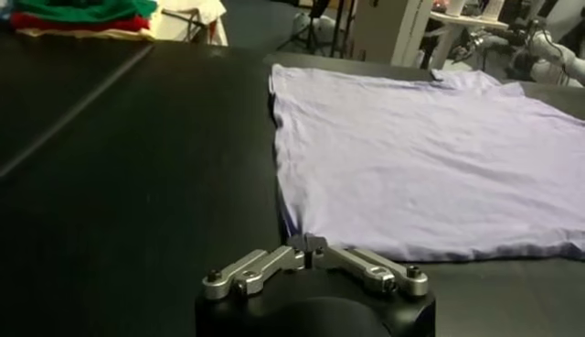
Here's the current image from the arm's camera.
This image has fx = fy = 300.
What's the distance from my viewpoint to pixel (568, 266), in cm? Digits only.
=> 30.4
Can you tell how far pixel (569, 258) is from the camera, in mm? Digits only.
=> 315
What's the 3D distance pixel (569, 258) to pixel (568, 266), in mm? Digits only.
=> 17
